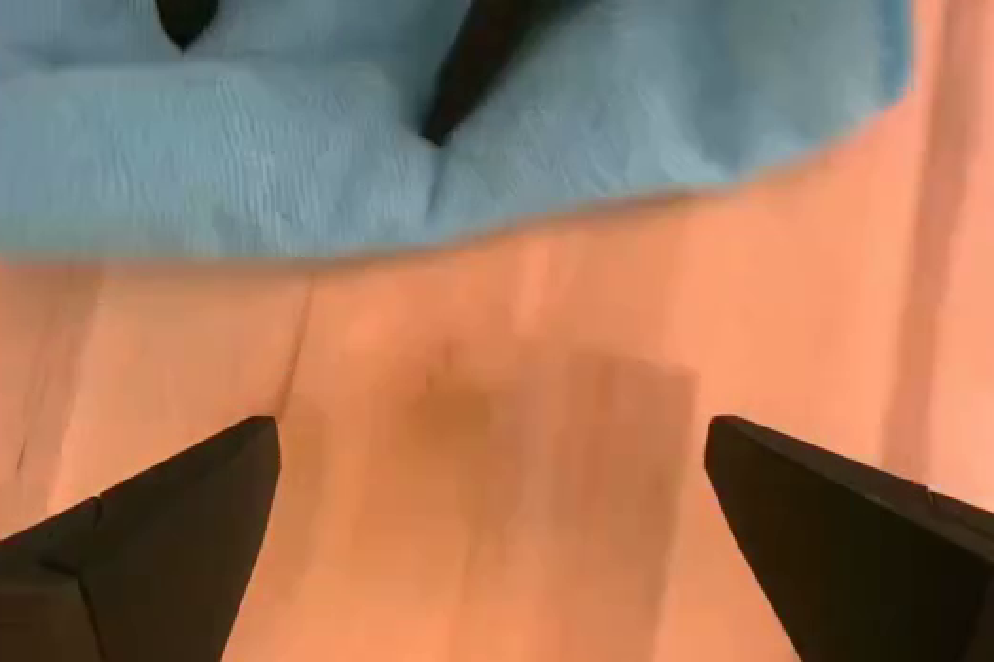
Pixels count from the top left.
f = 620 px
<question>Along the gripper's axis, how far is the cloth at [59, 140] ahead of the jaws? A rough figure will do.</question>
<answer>3 cm.</answer>
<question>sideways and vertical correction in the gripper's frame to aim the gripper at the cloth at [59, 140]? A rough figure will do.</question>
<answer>Left: 9 cm and up: 5 cm.</answer>
